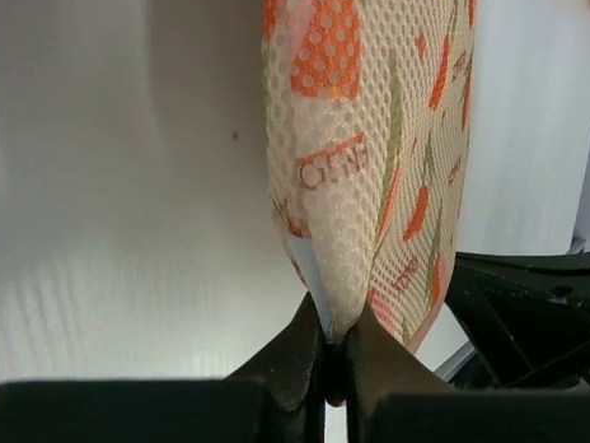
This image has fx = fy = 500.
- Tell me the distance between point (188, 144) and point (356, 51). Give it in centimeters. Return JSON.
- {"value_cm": 8.9}
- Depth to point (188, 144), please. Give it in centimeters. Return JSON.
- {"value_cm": 17.6}
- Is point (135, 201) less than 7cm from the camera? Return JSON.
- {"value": false}
